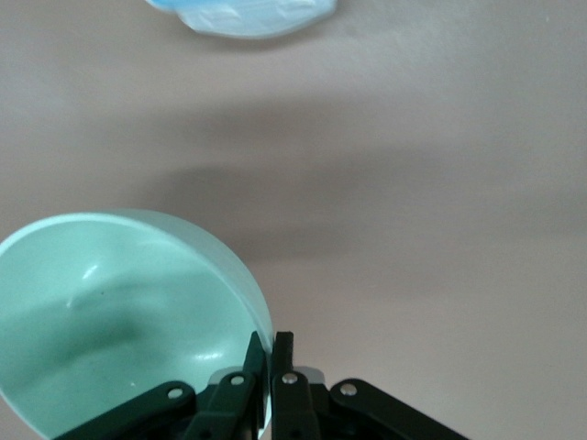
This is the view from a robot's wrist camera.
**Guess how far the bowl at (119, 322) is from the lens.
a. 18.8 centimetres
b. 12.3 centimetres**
a. 18.8 centimetres

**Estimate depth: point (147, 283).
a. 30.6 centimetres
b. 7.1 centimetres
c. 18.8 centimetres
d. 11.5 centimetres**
c. 18.8 centimetres

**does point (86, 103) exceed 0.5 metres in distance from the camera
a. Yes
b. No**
b. No

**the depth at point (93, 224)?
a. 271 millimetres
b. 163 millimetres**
b. 163 millimetres

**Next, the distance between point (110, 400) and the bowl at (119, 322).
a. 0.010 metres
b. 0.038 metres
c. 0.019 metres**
b. 0.038 metres

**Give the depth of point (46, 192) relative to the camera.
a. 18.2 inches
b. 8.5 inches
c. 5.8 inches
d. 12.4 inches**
d. 12.4 inches

